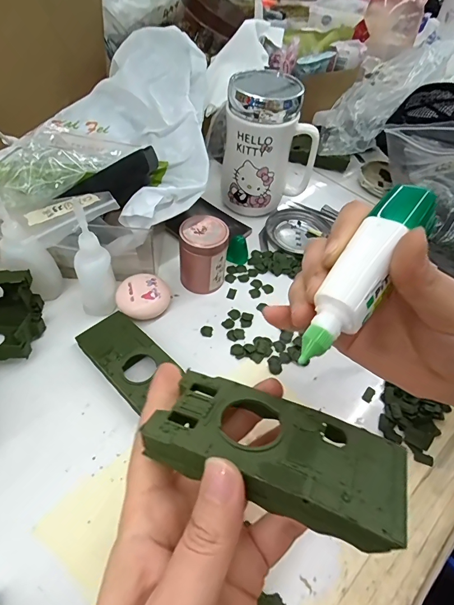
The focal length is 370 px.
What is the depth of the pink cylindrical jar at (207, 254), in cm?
36.0
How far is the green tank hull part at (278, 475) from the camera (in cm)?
15.8
